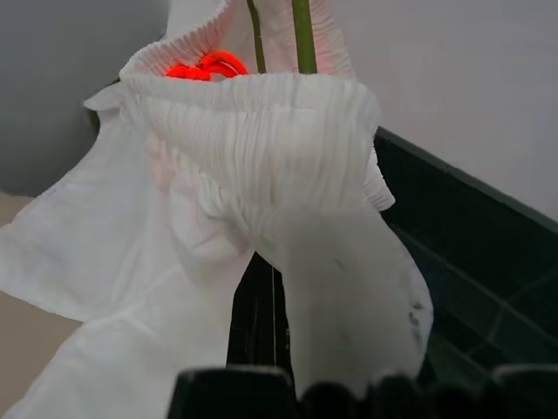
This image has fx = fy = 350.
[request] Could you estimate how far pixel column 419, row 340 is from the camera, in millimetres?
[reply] Roughly 80 mm from the viewpoint.
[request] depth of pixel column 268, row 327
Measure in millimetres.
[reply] I'd say 73 mm.
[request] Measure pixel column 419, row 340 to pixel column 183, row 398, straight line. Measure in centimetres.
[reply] Estimated: 5.9 cm.
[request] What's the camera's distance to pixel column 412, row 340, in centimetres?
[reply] I'd say 7.9 cm.
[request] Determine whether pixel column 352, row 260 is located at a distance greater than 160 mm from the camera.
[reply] Nope
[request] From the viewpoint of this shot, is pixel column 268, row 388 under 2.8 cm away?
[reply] Nope
